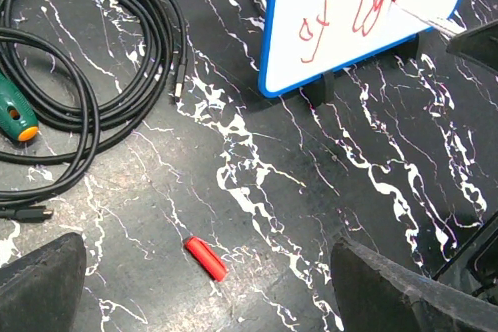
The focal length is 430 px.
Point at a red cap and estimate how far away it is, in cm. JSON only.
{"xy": [205, 259], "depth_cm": 35.9}
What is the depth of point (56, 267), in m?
0.122
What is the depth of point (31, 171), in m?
0.334
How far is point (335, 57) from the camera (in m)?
0.418
